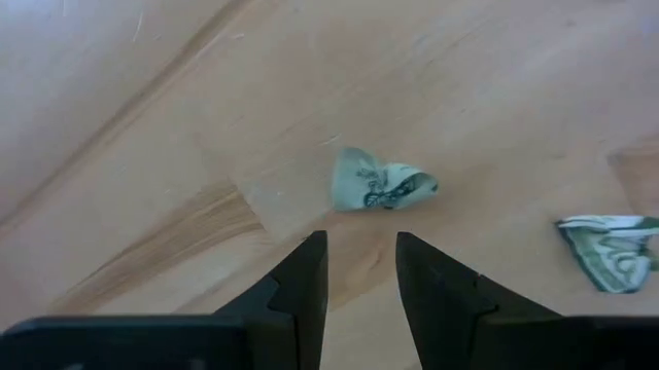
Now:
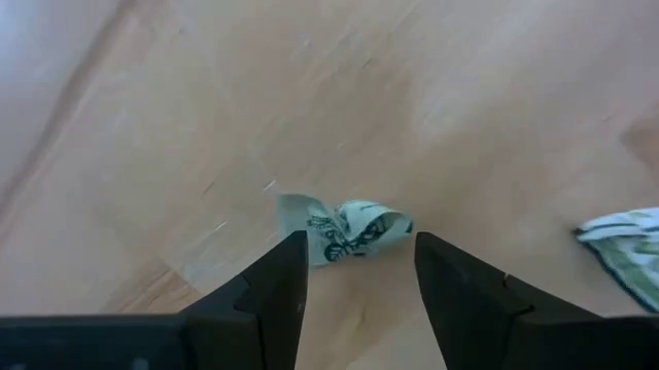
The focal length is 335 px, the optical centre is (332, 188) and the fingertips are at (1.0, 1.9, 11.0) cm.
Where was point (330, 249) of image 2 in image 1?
[368, 196]
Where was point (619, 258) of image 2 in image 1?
[586, 247]
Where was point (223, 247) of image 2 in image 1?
[285, 180]
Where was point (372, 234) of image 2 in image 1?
[403, 190]
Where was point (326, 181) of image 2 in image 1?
[380, 142]
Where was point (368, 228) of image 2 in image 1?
[402, 184]
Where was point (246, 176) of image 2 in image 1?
[319, 127]
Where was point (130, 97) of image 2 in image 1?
[243, 52]
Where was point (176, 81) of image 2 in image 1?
[282, 47]
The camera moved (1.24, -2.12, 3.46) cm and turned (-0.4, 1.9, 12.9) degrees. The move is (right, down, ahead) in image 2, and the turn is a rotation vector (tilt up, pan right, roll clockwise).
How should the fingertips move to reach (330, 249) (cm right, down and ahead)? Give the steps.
Match in image 1: (368, 196)
Lens distortion: small
Corrected for the turn = (368, 196) rotated by (0.4, -1.9, -12.9) degrees = (358, 187)
Disparity in y = 187 − 249 = -62 px
Pixels from centre = 187 − 188 = -1 px
Depth = (focal length × move down − pixels from centre × move ahead) / disparity = (335 × (-2.12) − (-1) × 3.46) / (-62) = (-710.2 − (-3.46)) / (-62) = -706.74 / (-62) = 11.4 cm
Right of the camera = (x − centre x) × depth / focal length = (330 − 332) × 11.4 / 335 = -0.1 cm
Down from the camera = (y − centre y) × depth / focal length = (249 − 188) × 11.4 / 335 = 2.1 cm
Offset = (right, down, depth) − fingertips = (-0.1, 2.1, 11.4) − (1.0, 1.9, 11.0) = (-1.1, 0.2, 0.4) cm
Would closing now pinch that exact spot? yes
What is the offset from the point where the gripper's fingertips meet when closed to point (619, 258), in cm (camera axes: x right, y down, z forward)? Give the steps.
Match in image 1: (586, 247)
Lens distortion: small
Corrected for the turn = (586, 247) rotated by (0.4, -1.9, -12.9) degrees = (575, 188)
Disparity in y = 188 − 258 = -70 px
Pixels from centre = 188 − 188 = 0 px
Depth = (focal length × move down − pixels from centre × move ahead) / disparity = (335 × (-2.12) − 0 × 3.46) / (-70) = (-710.2 − 0) / (-70) = -710.2 / (-70) = 10.1 cm
Right of the camera = (x − centre x) × depth / focal length = (619 − 332) × 10.1 / 335 = 8.7 cm
Down from the camera = (y − centre y) × depth / focal length = (258 − 188) × 10.1 / 335 = 2.1 cm
Offset = (right, down, depth) − fingertips = (8.7, 2.1, 10.1) − (1.0, 1.9, 11.0) = (7.7, 0.2, -0.9) cm
Would closing now pinch that exact spot? no
